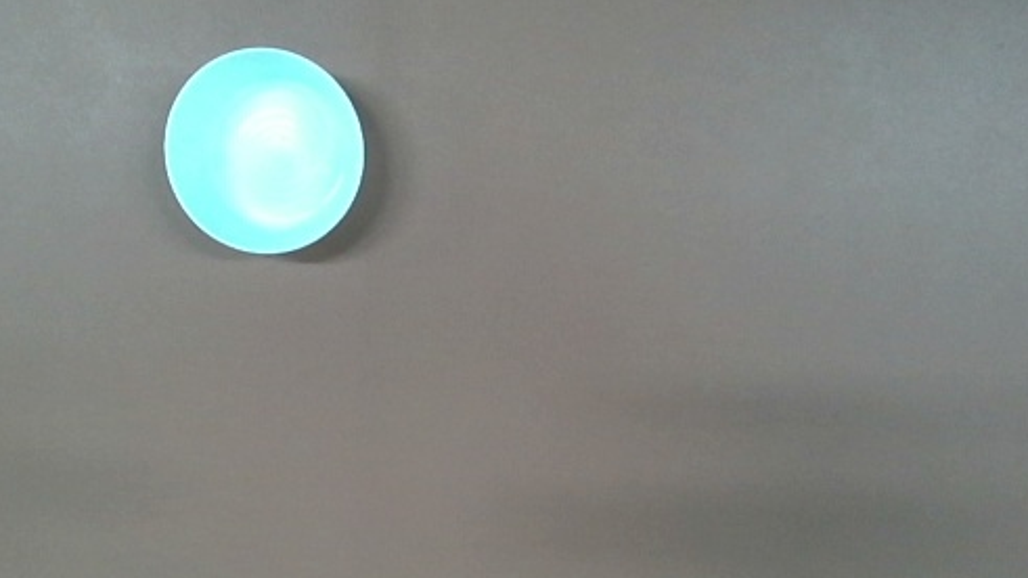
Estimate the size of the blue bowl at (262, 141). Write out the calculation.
Real size ≈ 11.9 cm
Edge pixels: (263, 49), (263, 252)
Size in pixels = 252 - 49 = 203 px
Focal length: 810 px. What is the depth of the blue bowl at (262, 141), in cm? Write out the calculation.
Depth = focal length · real size / size in pixels = 810 · 11.9 / 203 = 47.5 cm
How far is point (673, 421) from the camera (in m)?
0.543
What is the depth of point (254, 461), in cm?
55.9
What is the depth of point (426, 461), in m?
0.555
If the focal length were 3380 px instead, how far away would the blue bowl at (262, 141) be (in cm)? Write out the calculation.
Depth = focal length · real size / size in pixels = 3380 · 11.9 / 203 = 198.1 cm
